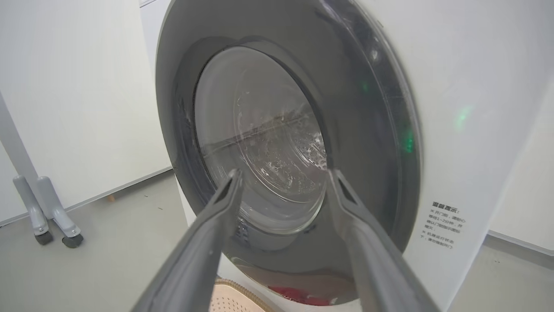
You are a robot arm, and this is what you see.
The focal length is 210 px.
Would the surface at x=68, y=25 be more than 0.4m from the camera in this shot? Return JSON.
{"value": true}
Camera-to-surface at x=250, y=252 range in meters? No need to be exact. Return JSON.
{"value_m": 0.37}
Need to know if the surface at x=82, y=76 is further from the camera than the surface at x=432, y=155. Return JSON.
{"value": true}
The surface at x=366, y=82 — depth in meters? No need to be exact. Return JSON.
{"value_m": 0.16}
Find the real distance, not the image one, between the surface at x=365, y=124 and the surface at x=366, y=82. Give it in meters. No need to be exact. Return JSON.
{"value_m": 0.03}
